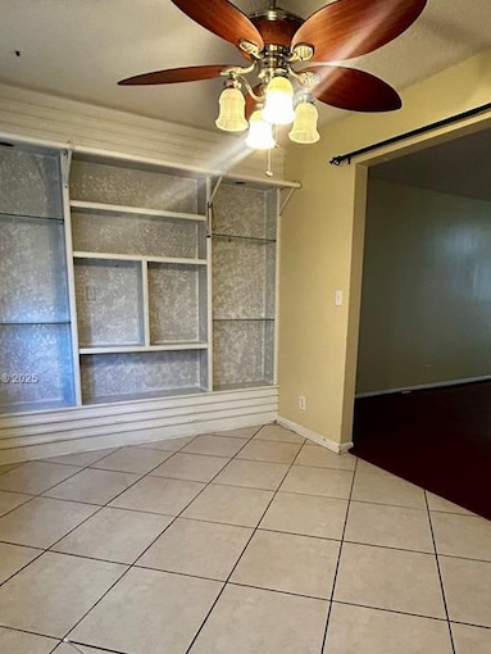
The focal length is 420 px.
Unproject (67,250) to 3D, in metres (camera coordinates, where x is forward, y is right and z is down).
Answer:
(2.93, -1.13, -0.46)

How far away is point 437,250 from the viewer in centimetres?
499

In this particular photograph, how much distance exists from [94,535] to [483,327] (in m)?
5.40

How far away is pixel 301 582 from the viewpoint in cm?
160

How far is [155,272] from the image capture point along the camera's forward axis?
337 cm

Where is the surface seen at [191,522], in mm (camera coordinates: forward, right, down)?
(2084, -270, 1018)

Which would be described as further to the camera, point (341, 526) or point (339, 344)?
point (339, 344)

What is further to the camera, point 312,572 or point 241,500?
point 241,500

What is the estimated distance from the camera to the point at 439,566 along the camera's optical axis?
166 centimetres

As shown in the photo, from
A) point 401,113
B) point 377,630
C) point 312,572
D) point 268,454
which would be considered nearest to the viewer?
point 377,630

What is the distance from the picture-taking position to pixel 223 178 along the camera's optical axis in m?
3.34

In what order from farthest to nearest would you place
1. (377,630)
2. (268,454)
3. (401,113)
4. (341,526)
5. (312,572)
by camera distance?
(268,454) → (401,113) → (341,526) → (312,572) → (377,630)

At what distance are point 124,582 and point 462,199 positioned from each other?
5.33m

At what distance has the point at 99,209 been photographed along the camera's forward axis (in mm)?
3109

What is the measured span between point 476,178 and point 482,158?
70 cm

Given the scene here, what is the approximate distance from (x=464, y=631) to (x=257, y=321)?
108 inches

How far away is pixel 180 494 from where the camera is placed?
2397mm

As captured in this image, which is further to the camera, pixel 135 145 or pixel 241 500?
pixel 135 145

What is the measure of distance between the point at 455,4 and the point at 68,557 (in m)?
2.82

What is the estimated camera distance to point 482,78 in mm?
2108

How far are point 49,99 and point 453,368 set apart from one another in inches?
197

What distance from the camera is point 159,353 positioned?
3.45 metres

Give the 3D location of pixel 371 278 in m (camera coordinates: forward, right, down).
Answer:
(4.56, 1.38, -0.48)
